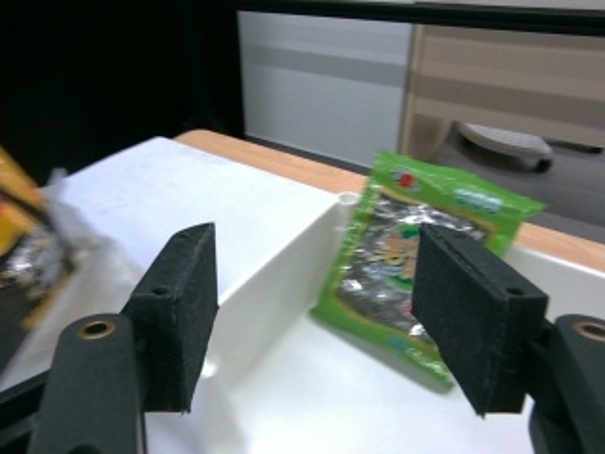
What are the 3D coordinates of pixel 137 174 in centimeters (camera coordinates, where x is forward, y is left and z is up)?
(53.6, 22.1, 6.9)

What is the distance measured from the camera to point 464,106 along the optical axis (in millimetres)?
1359

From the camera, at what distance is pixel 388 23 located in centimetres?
131.3

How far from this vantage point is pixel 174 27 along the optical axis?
140.6cm

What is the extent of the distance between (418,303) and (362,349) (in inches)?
8.51

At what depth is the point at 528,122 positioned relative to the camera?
4.202ft

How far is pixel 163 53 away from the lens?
1430 mm

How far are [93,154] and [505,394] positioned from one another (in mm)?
1519

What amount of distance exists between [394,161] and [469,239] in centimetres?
21.6

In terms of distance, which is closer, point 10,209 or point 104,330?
point 104,330

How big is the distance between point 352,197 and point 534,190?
1.501 m

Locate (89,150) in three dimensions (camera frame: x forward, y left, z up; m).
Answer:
(1.348, 0.719, 0.259)

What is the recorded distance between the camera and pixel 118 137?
55.62 inches

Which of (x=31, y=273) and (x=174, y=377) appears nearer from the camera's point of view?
(x=174, y=377)

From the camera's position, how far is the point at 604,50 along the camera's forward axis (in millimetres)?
1090

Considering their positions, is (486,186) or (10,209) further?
(486,186)

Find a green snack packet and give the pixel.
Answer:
[414,256]

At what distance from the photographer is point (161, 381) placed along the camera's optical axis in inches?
2.85
